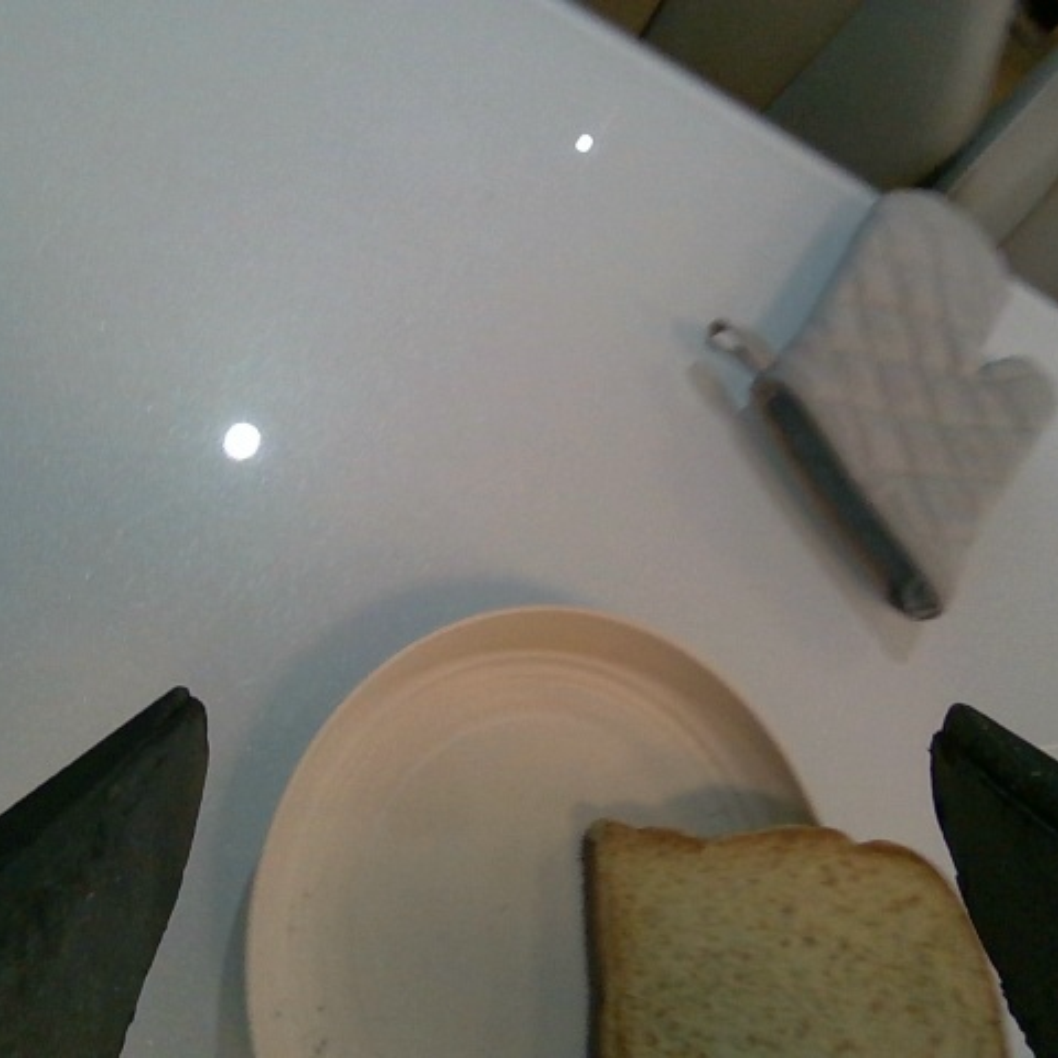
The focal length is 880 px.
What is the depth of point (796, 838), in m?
0.306
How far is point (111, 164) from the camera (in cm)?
37.4
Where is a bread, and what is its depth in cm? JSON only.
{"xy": [785, 951], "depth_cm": 28.4}
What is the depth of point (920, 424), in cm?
44.8
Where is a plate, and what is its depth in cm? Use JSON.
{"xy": [441, 794], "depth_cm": 30.2}
